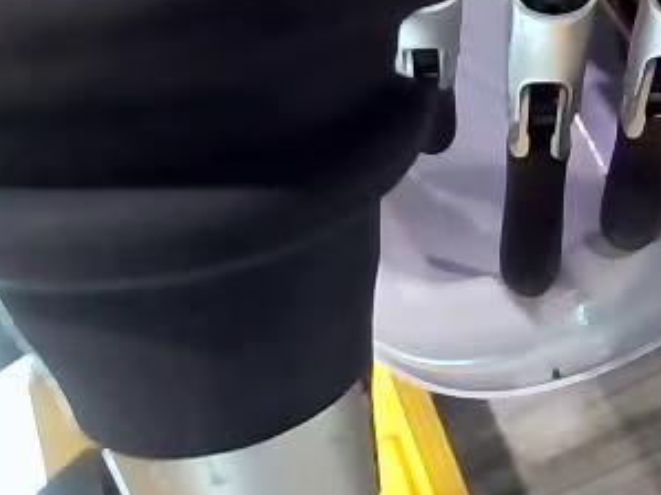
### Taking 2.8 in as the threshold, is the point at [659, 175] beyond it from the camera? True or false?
True

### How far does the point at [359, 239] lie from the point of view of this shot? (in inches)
The depth is 2.4 in.

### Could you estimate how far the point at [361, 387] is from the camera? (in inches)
2.6 in from the camera.

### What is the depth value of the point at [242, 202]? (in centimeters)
It's 5.2 cm away.

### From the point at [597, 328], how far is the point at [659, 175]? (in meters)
Best guess: 0.044 m.

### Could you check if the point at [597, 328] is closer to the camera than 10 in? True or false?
True

